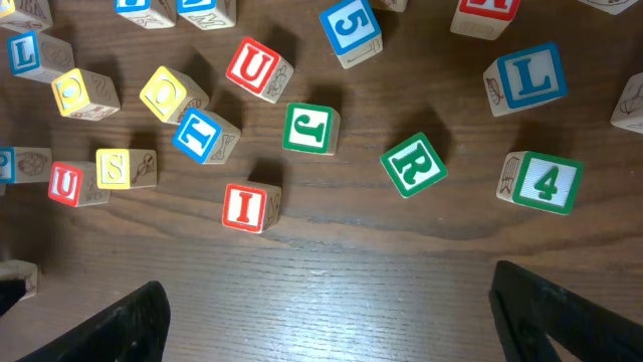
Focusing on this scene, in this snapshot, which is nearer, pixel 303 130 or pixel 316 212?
pixel 303 130

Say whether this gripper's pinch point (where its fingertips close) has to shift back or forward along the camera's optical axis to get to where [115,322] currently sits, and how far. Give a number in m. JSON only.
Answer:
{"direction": "back", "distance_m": 0.022}

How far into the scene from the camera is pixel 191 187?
0.861 ft

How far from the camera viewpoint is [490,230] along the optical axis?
21.3cm

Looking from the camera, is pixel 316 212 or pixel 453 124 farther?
pixel 316 212

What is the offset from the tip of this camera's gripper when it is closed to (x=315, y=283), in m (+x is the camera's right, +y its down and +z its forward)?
(-0.001, 0.042, 0.148)

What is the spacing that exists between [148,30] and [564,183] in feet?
1.027

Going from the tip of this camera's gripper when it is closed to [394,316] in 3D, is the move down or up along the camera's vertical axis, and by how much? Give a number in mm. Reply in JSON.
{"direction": "down", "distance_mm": 62}

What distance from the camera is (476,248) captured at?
0.216 m

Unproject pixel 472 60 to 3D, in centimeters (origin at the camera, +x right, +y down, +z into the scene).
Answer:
(10.1, -7.7, 21.1)

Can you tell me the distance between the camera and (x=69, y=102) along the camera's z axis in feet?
0.818

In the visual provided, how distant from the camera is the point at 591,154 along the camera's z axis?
198mm

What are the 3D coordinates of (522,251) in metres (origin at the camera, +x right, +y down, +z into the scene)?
(0.133, 0.047, 0.209)

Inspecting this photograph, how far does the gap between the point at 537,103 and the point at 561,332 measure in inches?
5.86

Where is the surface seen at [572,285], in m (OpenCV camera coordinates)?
(0.161, 0.067, 0.204)

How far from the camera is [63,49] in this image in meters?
0.275

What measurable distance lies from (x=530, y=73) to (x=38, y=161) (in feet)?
1.242

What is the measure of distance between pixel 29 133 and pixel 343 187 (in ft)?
0.973

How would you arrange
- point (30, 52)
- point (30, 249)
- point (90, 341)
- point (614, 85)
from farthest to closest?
point (30, 249) > point (30, 52) > point (614, 85) > point (90, 341)

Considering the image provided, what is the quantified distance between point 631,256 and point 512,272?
7.09 inches

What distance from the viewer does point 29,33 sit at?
0.255 meters

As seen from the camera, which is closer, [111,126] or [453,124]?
[453,124]

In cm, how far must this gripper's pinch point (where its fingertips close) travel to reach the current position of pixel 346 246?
14.3

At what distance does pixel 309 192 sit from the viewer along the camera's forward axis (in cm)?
24.0

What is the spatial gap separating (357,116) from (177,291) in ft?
0.669

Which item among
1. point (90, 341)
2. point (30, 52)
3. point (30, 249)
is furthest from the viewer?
point (30, 249)

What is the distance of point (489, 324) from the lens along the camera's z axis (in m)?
0.216
